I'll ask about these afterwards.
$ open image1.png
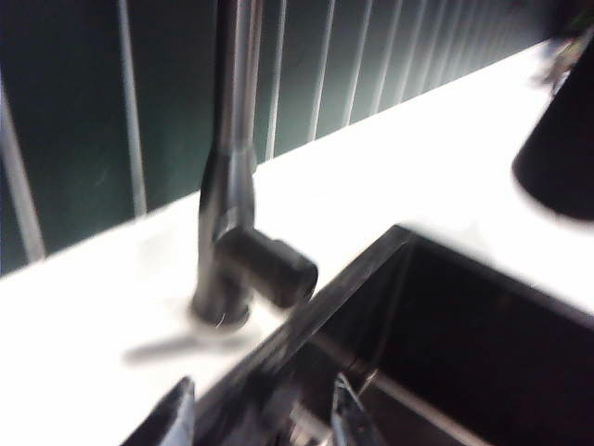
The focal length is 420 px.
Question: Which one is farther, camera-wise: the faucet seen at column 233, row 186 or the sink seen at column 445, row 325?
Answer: The sink

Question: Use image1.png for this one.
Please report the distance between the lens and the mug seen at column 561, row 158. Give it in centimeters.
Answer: 26.9 cm

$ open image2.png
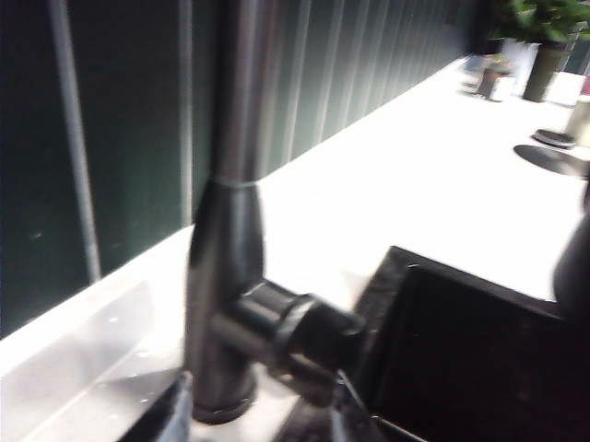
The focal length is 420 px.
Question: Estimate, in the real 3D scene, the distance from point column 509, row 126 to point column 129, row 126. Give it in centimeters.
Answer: 94.2 cm

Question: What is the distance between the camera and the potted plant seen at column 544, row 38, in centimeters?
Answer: 127.1 cm

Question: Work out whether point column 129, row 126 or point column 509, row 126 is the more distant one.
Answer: Point column 509, row 126

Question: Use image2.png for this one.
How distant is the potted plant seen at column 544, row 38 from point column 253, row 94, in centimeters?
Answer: 143.4 cm

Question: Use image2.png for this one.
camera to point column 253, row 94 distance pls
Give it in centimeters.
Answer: 15.9 cm

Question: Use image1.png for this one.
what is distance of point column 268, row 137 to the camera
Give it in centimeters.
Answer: 42.6 cm

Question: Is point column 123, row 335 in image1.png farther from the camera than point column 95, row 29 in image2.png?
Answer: Yes

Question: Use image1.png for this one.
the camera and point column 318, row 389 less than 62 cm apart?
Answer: Yes

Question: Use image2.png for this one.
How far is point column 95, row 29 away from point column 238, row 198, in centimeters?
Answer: 10.0 cm

